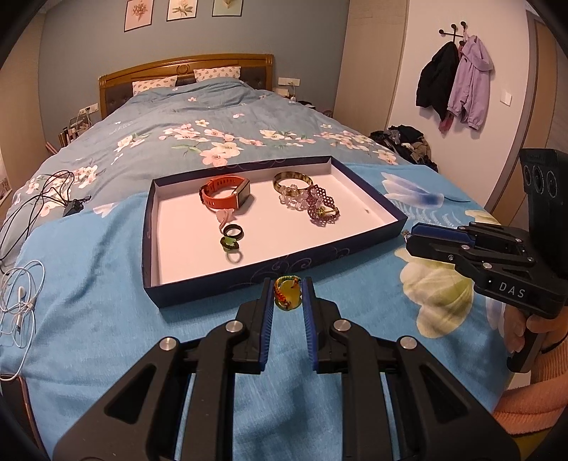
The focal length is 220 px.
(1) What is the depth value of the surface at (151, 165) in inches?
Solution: Approx. 17.5 in
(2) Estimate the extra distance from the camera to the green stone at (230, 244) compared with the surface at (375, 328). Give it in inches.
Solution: Approx. 1.9 in
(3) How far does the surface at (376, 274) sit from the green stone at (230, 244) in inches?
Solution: Approx. 6.2 in
